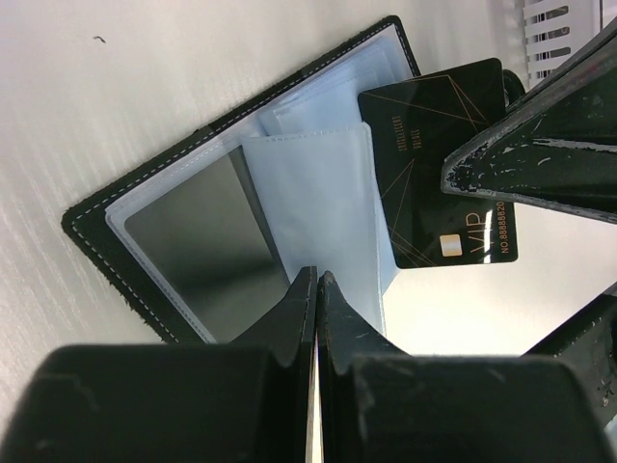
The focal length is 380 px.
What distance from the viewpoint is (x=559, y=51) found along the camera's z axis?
19.6cm

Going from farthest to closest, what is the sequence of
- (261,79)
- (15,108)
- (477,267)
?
(477,267) > (261,79) > (15,108)

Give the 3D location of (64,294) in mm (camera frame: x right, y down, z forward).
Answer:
(-82, 21, 123)

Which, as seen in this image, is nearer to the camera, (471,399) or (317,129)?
(471,399)

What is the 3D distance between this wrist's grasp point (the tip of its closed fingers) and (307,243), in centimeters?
1.5

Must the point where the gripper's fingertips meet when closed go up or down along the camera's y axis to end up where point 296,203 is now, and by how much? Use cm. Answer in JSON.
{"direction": "up", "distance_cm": 3.0}

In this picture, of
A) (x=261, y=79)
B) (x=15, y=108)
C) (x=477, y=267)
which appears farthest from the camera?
(x=477, y=267)

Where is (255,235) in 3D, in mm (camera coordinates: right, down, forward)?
(-23, 1, 149)

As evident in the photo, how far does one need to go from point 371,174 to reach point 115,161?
96 mm

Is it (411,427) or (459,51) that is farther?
(459,51)

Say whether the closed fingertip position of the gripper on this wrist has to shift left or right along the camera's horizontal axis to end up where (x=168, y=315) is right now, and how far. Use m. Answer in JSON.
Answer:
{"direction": "left", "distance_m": 0.055}

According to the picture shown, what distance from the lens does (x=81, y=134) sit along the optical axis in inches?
4.65

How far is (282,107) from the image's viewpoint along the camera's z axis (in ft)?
0.467

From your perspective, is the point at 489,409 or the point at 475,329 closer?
the point at 489,409

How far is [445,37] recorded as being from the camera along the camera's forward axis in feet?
0.605

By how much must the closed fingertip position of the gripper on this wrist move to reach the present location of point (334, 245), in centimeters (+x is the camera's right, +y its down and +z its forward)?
(0.7, -1.4, 0.5)

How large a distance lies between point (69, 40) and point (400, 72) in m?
0.126

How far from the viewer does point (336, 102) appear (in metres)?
0.152

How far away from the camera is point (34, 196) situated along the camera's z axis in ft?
0.377

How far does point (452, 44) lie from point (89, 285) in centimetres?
19.4

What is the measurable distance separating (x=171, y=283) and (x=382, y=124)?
10.5cm

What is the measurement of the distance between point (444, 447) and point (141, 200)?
0.409 feet

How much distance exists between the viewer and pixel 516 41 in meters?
0.210

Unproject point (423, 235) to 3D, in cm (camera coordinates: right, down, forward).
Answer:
(5.0, 0.2, 17.0)

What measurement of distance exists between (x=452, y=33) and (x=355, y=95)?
0.074m

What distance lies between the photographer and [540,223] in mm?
252

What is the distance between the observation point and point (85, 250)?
0.406 feet
